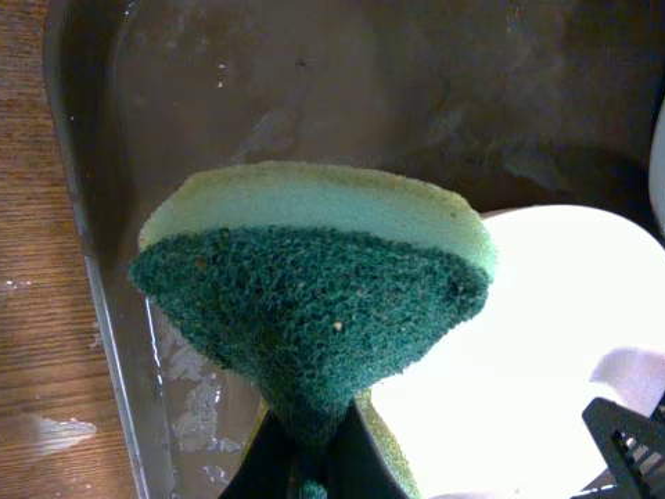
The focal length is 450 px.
At what distance from the camera does the green sponge at pixel (311, 291) appear?
[1] 0.066 meters [2] 0.032 meters [3] 0.016 meters

1

does point (466, 112) exceed 0.07 meters in distance from the camera
[1] Yes [2] No

1

From the viewpoint of this shot, is point (229, 280) under 0.039 meters away?
[1] No [2] Yes

1

Is the camera closer to point (373, 477) than to point (153, 118)?
[1] Yes [2] No

1

